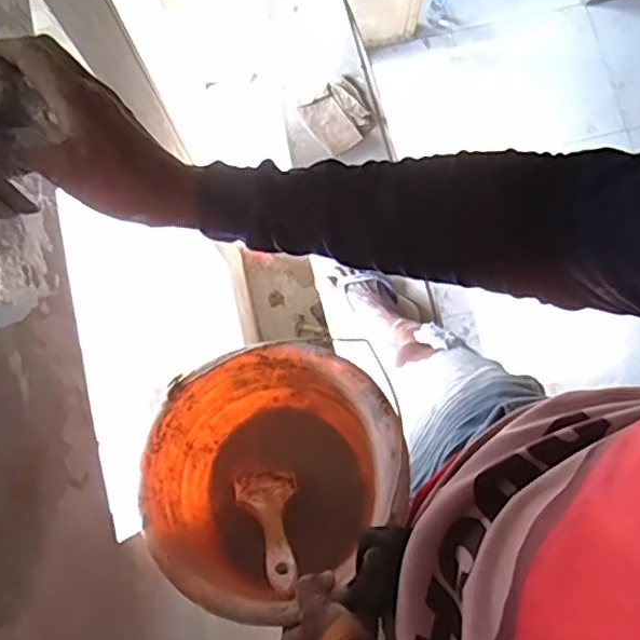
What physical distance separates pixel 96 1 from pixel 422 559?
84.6 cm

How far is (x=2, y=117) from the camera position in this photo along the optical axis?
1.323 feet

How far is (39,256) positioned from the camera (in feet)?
1.649

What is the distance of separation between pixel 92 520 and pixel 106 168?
0.883 ft

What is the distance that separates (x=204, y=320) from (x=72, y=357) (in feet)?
4.424

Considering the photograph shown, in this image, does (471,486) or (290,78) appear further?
(290,78)

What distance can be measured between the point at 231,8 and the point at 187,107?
516 millimetres

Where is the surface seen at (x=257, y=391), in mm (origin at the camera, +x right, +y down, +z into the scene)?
(-66, 74, 687)

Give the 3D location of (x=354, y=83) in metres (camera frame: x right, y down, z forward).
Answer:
(0.081, -0.559, 1.511)

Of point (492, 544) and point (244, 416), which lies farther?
point (244, 416)

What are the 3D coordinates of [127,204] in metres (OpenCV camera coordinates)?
(-0.124, -0.074, 0.414)

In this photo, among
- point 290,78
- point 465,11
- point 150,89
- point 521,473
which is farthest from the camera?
point 465,11

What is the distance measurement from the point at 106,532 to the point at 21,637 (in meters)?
0.157

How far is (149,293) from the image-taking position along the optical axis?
184.1 centimetres

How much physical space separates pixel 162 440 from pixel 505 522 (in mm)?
333

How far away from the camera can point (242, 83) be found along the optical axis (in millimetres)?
2430

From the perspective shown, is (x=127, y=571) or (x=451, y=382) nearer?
(x=127, y=571)

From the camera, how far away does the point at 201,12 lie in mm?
2153

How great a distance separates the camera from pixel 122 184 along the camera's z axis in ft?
1.333

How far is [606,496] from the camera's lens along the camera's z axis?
1.060 feet

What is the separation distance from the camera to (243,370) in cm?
65.5

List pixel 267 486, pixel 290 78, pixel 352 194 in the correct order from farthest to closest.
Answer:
pixel 290 78
pixel 267 486
pixel 352 194

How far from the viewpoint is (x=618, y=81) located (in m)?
2.545
